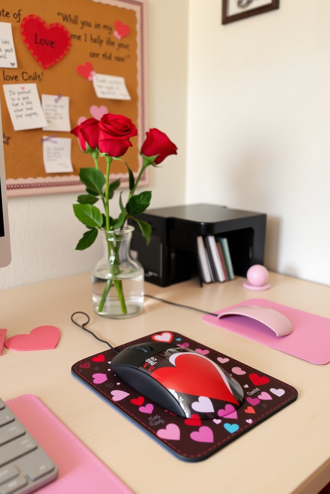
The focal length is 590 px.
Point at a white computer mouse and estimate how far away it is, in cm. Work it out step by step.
Position in the image: (263, 318)
Edge pixels: (219, 314), (293, 327)
Size in the image = √((293 - 219)² + (327 - 314)²) = 75 px
Real size ≈ 8.8 cm
Depth = focal length × real size / size in the image = 590 × 8.8 / 75 = 69.2 cm
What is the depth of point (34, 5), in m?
0.800
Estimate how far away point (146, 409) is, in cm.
54.8
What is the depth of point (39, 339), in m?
0.672
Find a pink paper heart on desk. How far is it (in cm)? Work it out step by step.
Position in the image: (35, 339)
Edge pixels: (4, 345), (60, 334)
Size in the image = √((60 - 4)² + (345 - 334)²) = 57 px
Real size ≈ 6.4 cm
Depth = focal length × real size / size in the image = 590 × 6.4 / 57 = 66.2 cm
